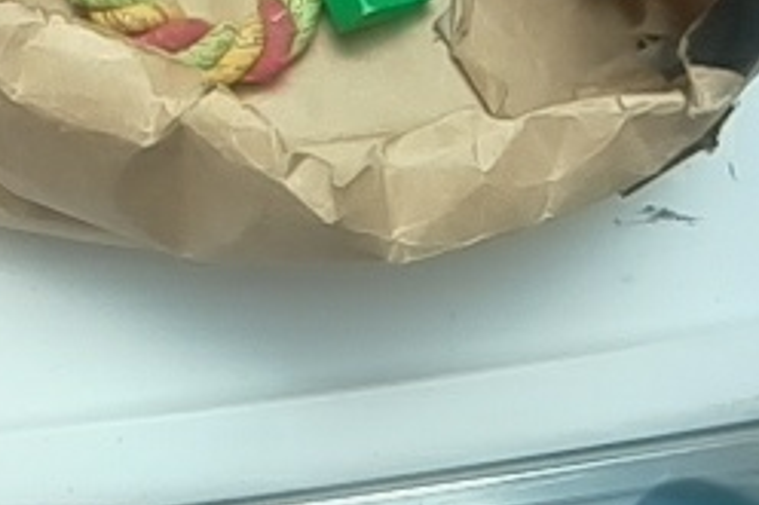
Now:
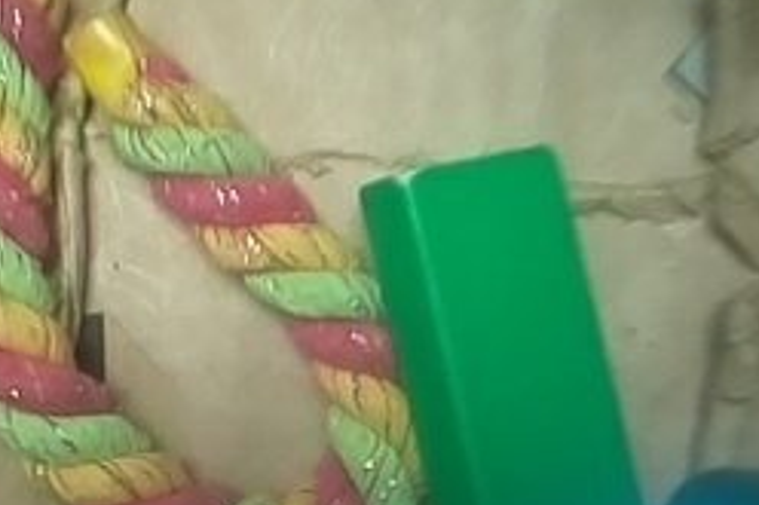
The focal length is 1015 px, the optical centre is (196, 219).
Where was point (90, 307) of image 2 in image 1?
out of view
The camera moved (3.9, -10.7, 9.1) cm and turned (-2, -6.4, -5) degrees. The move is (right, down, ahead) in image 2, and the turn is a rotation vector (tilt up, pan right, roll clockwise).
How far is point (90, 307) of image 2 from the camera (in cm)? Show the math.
Same point in image 1: out of view, so can't triangulate
Depth by eye ≈ 21.0 cm
